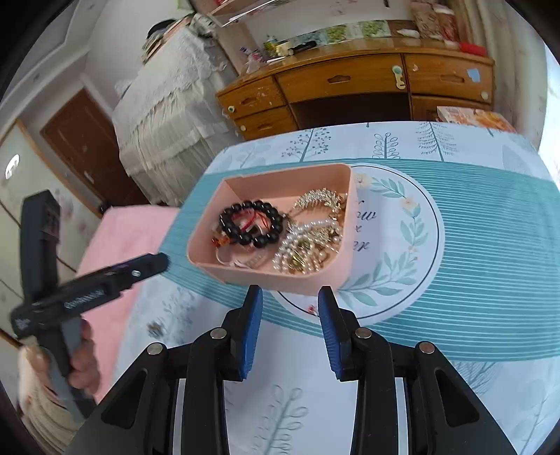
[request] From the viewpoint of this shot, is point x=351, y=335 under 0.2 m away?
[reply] yep
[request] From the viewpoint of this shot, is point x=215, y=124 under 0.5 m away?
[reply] nope
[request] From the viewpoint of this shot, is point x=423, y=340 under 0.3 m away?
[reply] yep
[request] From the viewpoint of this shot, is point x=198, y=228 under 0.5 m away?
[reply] yep
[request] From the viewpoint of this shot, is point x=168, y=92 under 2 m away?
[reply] yep
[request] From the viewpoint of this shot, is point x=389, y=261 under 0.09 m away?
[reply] nope
